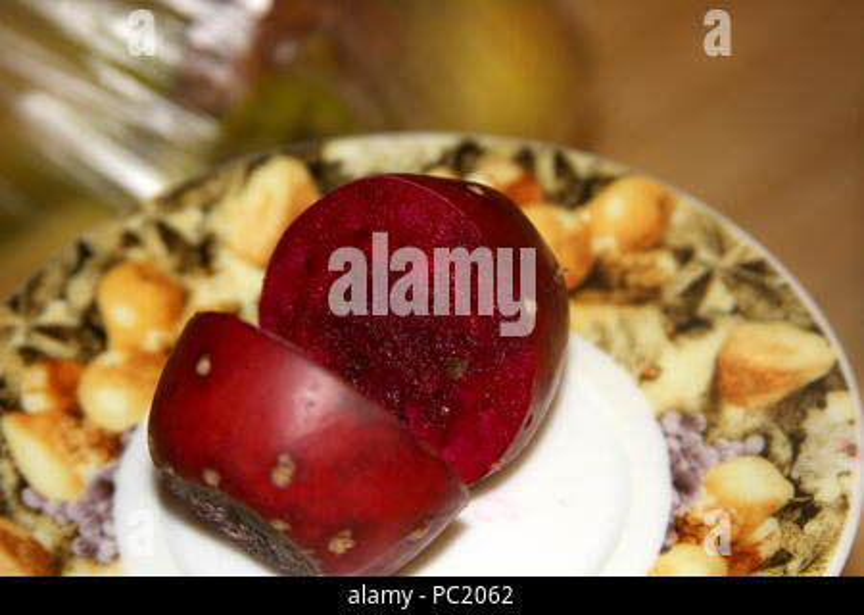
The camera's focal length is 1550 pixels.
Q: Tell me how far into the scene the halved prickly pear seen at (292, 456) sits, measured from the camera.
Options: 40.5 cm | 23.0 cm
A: 23.0 cm
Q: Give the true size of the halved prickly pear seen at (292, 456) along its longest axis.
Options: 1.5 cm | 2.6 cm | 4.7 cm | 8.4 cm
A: 4.7 cm
